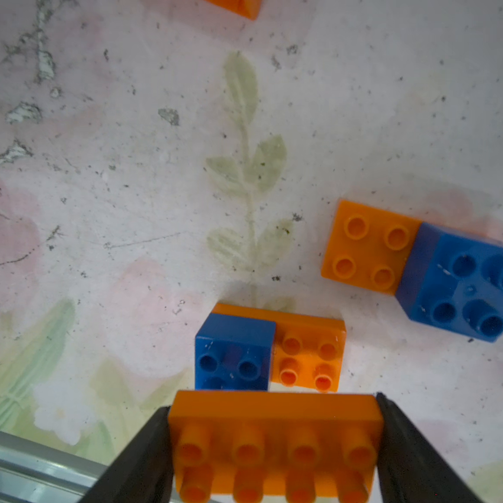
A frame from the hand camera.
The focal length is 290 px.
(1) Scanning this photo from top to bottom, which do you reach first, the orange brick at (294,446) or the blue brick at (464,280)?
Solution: The blue brick.
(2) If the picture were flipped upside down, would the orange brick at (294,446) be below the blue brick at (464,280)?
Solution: No.
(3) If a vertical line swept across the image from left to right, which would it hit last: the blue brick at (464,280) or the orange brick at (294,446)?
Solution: The blue brick.
